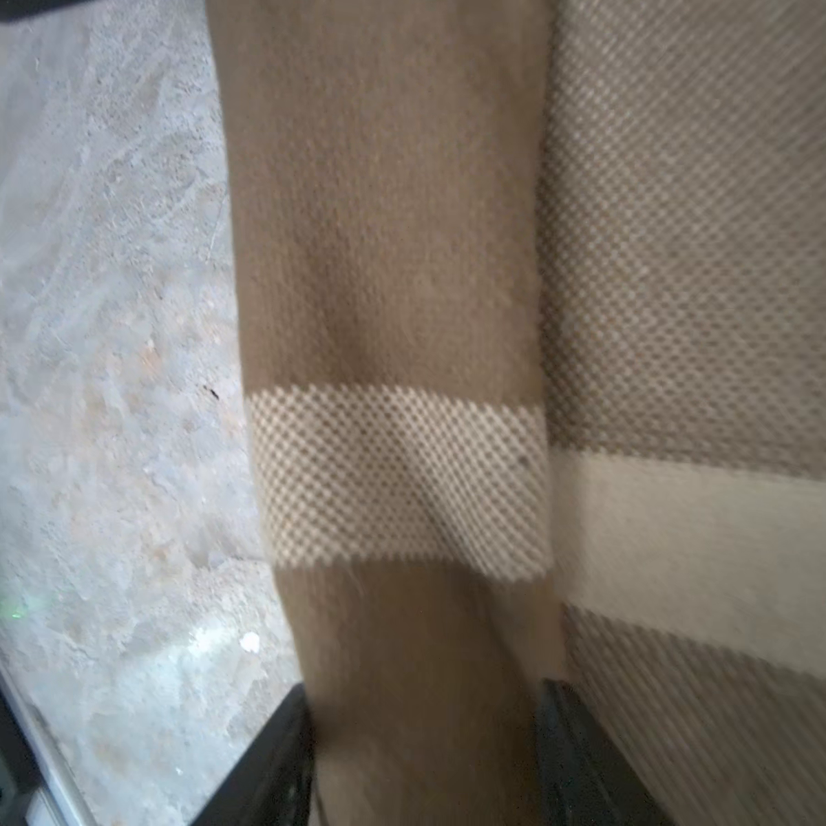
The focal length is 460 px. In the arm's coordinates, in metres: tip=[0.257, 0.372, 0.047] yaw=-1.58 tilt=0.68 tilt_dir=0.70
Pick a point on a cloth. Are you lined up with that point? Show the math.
Cloth: at (674, 285)
Spot straight below the gripper: (435, 691)
Offset right in the picture: about 0.044 m
Offset up in the picture: about 0.077 m
Picture right, in the arm's axes = (cos(yaw), sin(yaw)) = (cos(-1.58), sin(-1.58)) = (-0.009, -1.000)
Picture up, in the arm's axes = (-sin(yaw), cos(yaw)) = (1.000, -0.009)
Move = offset right * picture right + offset up * picture up = 0.044 * (-0.009, -1.000) + 0.077 * (1.000, -0.009) = (0.077, -0.045) m
Goal = tip + move = (0.257, 0.372) + (0.077, -0.045) = (0.334, 0.327) m
Length of the move = sqrt(0.077^2 + (-0.045)^2) = 0.089 m
Lined up (within 0.02 m)? 0.089 >= 0.02, so no
